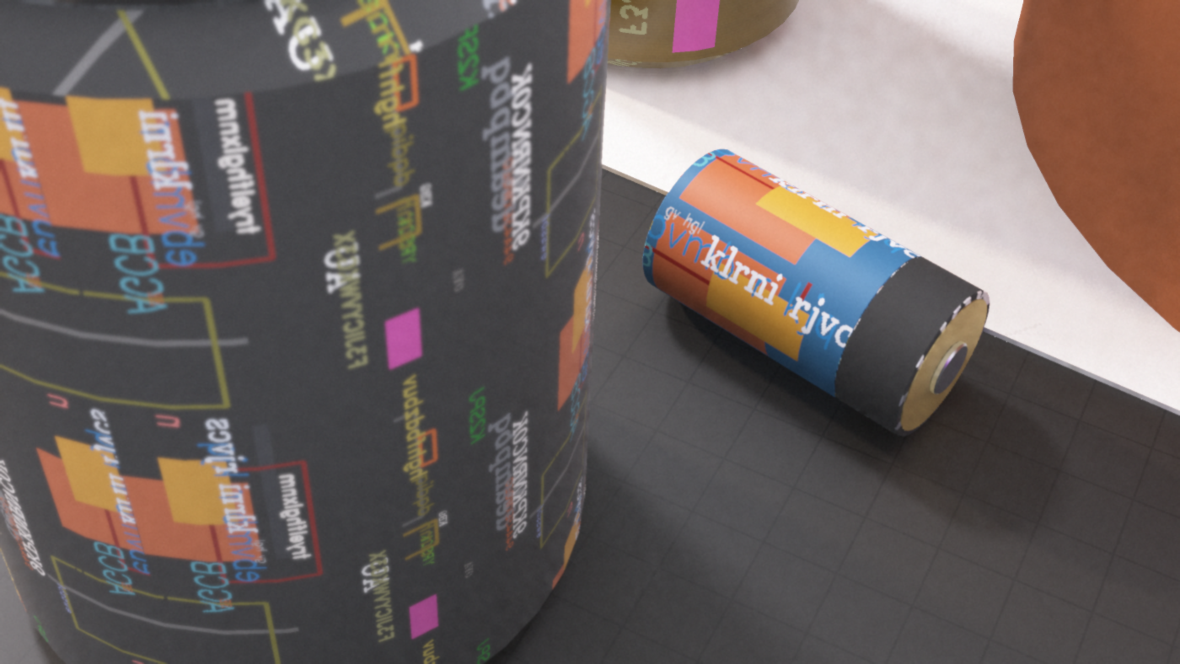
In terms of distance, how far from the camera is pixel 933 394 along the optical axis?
251 mm

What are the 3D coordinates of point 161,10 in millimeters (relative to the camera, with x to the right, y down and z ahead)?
(-36, -27, 133)

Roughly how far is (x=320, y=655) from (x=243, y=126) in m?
0.083

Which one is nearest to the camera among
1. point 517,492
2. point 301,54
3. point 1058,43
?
point 301,54

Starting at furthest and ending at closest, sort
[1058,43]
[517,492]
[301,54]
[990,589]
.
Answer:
[1058,43] → [990,589] → [517,492] → [301,54]

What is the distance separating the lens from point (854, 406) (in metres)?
0.249

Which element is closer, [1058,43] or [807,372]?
[807,372]

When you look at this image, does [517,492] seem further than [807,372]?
No

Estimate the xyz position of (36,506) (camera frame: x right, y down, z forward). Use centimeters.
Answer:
(-6.3, 2.0, 18.3)

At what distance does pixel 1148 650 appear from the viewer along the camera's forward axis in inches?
9.00

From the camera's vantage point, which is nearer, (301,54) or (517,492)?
(301,54)

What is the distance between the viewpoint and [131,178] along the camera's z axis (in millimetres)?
139

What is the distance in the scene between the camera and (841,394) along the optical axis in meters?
0.249

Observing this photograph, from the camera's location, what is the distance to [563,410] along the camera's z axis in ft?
0.654

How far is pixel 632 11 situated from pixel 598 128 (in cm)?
12.8

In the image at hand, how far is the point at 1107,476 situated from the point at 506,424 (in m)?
0.112

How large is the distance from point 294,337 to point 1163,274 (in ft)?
0.554

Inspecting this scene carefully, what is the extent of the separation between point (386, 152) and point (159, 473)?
0.048 metres

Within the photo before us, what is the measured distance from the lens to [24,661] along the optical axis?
0.726ft

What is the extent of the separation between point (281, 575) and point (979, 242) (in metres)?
0.152

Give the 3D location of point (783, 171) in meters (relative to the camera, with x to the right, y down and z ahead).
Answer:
(0.036, -0.030, 0.297)

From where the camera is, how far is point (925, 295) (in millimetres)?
240

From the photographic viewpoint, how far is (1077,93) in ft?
0.917
